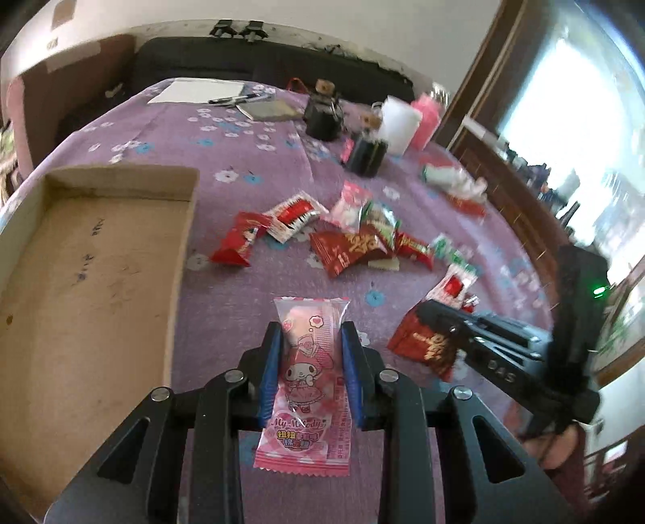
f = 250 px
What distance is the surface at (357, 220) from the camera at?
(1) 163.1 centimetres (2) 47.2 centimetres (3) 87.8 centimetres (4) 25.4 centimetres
4
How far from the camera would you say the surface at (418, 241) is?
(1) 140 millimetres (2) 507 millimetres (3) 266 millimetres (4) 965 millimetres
3
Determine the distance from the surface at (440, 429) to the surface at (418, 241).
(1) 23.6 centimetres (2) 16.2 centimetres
1
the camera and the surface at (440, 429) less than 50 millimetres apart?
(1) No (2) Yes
1
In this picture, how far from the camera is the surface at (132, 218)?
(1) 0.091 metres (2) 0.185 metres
2
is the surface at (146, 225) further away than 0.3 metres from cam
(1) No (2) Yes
1
